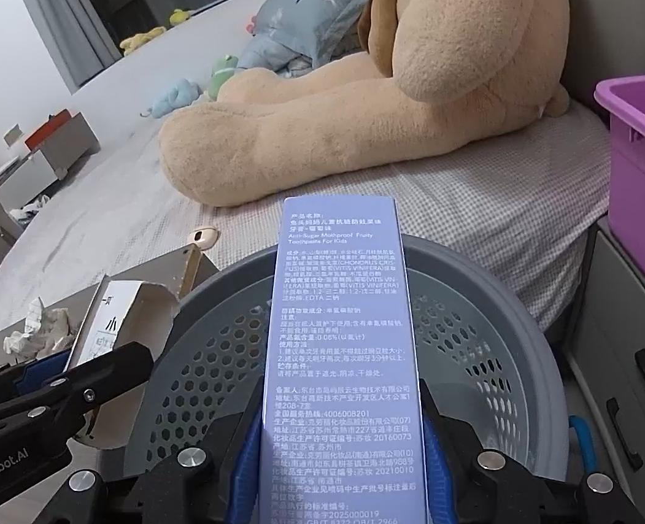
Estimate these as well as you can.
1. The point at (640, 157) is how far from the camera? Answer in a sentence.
The camera is separated from the point at (640, 157) by 25.7 cm.
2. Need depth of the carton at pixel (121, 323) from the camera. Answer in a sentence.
Looking through the camera, the carton at pixel (121, 323) is about 14.8 cm away.
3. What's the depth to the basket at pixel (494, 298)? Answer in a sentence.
The basket at pixel (494, 298) is at a depth of 17.3 cm.
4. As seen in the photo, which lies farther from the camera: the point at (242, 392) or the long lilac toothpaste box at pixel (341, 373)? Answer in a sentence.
Of the point at (242, 392) and the long lilac toothpaste box at pixel (341, 373), the one with the larger depth is the point at (242, 392).
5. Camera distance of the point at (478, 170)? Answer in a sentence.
The distance between the camera and the point at (478, 170) comes out to 48.1 cm.
